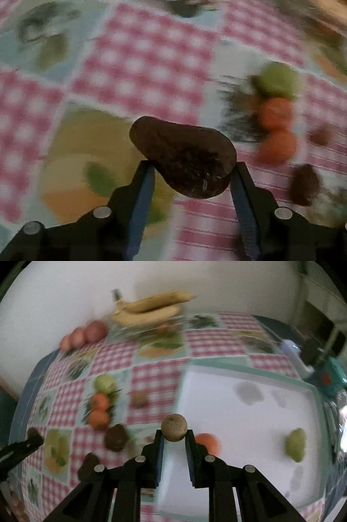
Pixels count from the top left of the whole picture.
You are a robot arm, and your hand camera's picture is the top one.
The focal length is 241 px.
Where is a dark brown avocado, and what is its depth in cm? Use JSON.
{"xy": [185, 159], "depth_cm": 11.3}
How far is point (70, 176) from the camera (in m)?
0.17
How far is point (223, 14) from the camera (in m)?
0.29
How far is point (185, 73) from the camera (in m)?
0.24
